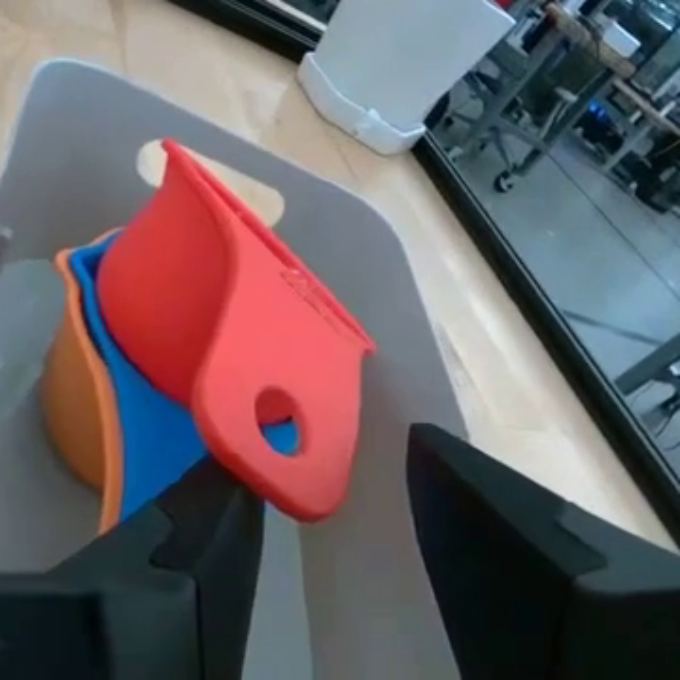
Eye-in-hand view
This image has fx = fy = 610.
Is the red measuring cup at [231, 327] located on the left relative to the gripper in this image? yes
